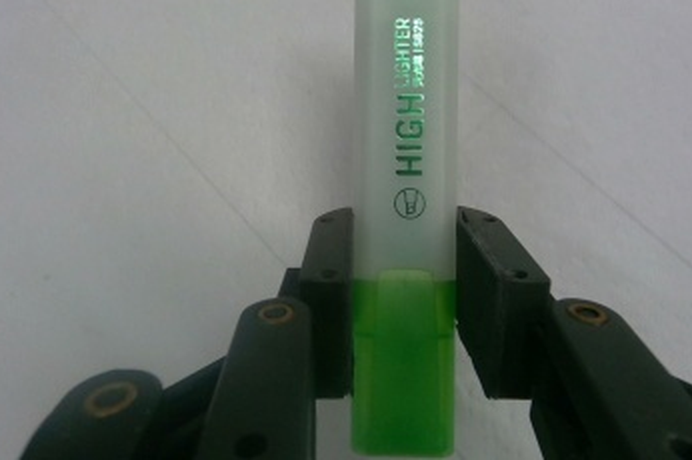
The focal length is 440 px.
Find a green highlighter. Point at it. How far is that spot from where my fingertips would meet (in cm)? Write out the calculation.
Where the fingertips would meet: at (399, 253), depth ≈ 11.2 cm
Green highlighter: at (405, 39), depth ≈ 8.2 cm
Forward = object depth - fingertip depth = 8.2 - 11.2 = -3.0 cm
Right of the fingertips ≈ -0.1 cm
Down from the fingertips ≈ -4.3 cm
Straight-line distance = √(forward² + right² + down²) = √((-3.0)² + (-0.1)² + (-4.3)²) = 5.2 cm
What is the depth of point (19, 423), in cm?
13.4
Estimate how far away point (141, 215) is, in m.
0.148
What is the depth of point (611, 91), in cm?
15.2
